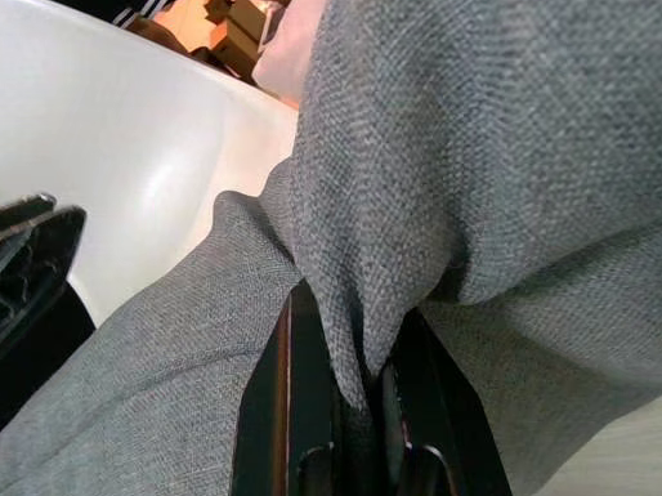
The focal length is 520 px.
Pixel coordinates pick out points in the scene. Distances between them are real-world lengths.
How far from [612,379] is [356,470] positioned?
0.07 metres

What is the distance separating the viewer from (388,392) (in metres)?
0.07

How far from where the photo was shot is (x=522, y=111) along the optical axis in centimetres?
5.9

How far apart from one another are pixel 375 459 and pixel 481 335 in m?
0.04

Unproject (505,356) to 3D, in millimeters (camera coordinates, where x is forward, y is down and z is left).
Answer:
(109, 22, -35)

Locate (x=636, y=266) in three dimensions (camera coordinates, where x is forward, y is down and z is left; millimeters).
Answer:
(80, 3, -45)

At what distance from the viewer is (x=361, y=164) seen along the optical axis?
0.216 feet

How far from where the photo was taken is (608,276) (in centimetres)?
8.3

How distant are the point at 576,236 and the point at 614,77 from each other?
0.02 metres

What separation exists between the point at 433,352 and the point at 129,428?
3.11 inches

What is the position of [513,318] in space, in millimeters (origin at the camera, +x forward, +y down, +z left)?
(98, 13, -33)

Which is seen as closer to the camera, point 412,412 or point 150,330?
point 412,412

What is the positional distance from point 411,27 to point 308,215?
2.9 cm

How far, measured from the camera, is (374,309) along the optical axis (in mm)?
73

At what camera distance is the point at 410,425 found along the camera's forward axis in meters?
0.07

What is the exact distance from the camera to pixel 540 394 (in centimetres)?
11.9

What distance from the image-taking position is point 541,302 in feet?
0.30

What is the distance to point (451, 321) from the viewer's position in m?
0.10

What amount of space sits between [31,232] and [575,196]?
16.0 cm

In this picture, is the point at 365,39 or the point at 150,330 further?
the point at 150,330
